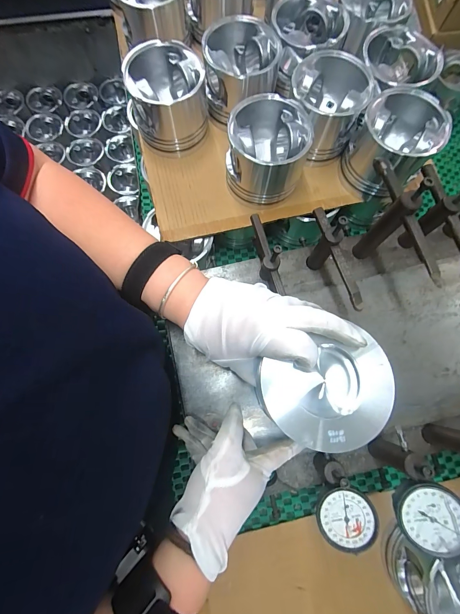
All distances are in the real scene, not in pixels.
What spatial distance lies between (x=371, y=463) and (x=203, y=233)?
37.2 centimetres

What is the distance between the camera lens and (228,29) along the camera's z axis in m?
0.44

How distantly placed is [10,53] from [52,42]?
14.8 centimetres

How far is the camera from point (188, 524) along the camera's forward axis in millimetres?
226

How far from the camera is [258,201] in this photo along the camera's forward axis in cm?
43.7

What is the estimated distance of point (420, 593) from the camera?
36.1 centimetres

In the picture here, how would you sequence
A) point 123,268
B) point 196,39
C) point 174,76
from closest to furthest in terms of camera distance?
point 123,268, point 174,76, point 196,39

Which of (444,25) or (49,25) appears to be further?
(49,25)

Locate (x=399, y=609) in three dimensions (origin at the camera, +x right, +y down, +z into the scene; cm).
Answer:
(23.8, 42.4, 40.5)

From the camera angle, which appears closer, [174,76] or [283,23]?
[174,76]

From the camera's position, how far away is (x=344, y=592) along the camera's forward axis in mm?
408

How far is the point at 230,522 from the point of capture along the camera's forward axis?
23.7 cm

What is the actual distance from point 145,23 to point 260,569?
859 mm

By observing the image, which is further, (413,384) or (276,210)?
(276,210)

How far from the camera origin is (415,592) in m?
0.36

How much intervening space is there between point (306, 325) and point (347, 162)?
352 mm

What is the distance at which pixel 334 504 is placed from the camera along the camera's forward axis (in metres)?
0.28

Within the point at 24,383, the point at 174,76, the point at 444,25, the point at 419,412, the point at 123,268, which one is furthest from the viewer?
the point at 444,25

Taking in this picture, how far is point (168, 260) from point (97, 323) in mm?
110

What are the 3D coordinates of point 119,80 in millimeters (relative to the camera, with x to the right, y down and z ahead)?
(-381, -780, 984)

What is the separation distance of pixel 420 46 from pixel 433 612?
2.452ft

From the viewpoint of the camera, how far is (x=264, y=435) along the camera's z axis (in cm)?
32.8

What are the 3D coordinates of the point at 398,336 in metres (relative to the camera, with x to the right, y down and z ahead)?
(0.207, 0.036, 0.355)
